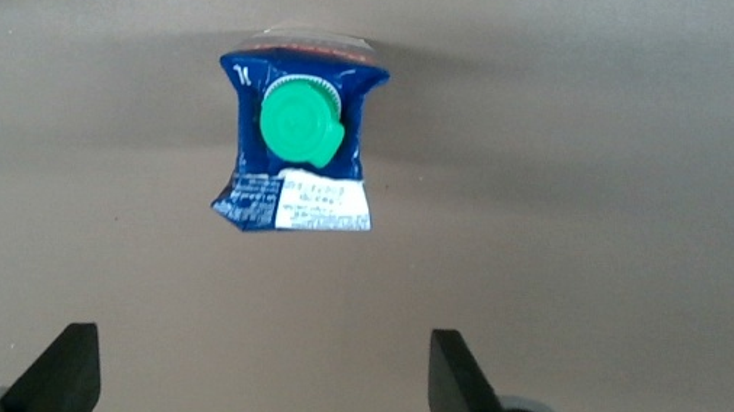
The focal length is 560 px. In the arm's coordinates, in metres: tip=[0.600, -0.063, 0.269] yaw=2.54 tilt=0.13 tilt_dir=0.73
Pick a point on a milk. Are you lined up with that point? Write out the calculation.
Milk: pixel (300, 150)
Spot straight below the gripper: (297, 154)
Offset right in the image ≈ 0.010 m
Offset up in the image ≈ 0.048 m
Image right, in the arm's axes = (cos(yaw), sin(yaw)) = (cos(2.54), sin(2.54)) = (-0.824, 0.566)
Image up, in the arm's axes = (-sin(yaw), cos(yaw)) = (-0.566, -0.824)
Move = offset right · image right + offset up · image up = 0.010 · (-0.824, 0.566) + 0.048 · (-0.566, -0.824) = (-0.035, -0.034) m
Target = tip + move = (0.600, -0.063) + (-0.035, -0.034) = (0.565, -0.097) m
Length of the move = √((-0.035)² + (-0.034)²) = 0.049 m
Lined up (within 0.02 m)? 0.049 ≥ 0.02, so no
